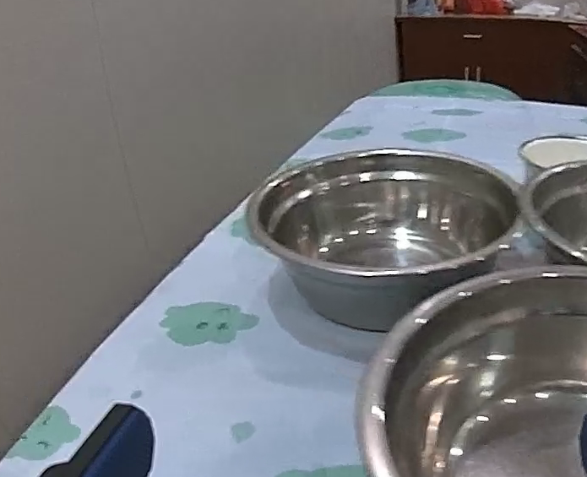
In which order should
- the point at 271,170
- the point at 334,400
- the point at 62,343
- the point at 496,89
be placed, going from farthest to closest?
1. the point at 496,89
2. the point at 271,170
3. the point at 62,343
4. the point at 334,400

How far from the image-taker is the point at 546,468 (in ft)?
0.606

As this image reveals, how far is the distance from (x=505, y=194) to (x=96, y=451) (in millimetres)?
296

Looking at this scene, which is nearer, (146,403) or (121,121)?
(146,403)

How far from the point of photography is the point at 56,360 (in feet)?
1.920

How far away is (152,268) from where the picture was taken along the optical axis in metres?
0.785

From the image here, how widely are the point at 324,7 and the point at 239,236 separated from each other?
4.218ft

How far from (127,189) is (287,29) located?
2.355ft

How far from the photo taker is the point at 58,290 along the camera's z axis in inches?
23.37

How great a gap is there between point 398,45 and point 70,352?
252.9cm

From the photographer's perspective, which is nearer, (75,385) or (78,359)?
(75,385)

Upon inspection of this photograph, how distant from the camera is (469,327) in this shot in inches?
8.58

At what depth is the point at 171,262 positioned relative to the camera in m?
0.835

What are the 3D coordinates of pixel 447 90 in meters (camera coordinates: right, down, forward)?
(0.440, -0.438, 1.424)

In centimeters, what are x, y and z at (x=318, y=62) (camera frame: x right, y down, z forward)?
(6.5, -52.4, 147.4)

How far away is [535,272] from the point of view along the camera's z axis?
22.3cm

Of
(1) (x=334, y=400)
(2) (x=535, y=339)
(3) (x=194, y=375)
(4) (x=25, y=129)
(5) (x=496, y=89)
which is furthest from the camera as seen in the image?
(5) (x=496, y=89)

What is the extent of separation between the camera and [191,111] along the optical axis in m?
0.859

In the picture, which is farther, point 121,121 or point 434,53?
point 434,53

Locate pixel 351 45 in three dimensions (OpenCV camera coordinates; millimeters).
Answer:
(200, -718, 1814)

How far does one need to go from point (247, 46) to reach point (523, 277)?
939 millimetres

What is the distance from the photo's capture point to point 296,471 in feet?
0.701

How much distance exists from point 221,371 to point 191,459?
0.063 m
